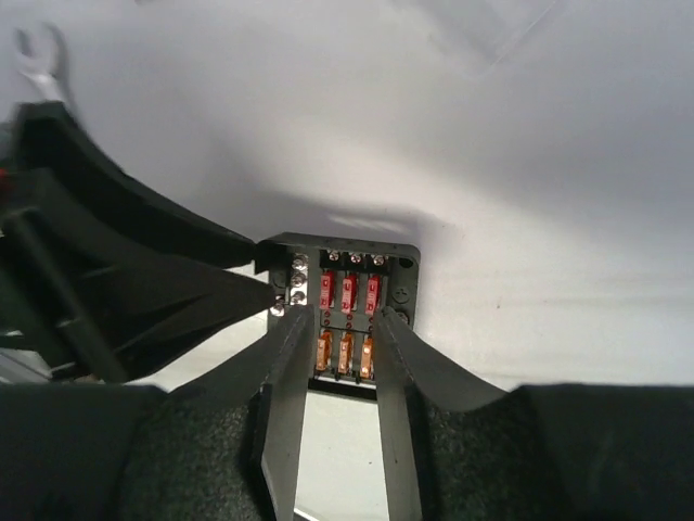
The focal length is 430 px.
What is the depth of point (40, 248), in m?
0.14
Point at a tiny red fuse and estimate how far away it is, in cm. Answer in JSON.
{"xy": [329, 277], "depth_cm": 22.8}
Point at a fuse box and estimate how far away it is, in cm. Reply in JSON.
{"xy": [350, 277], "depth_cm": 22.7}
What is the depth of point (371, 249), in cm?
22.5
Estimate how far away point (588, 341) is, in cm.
23.4
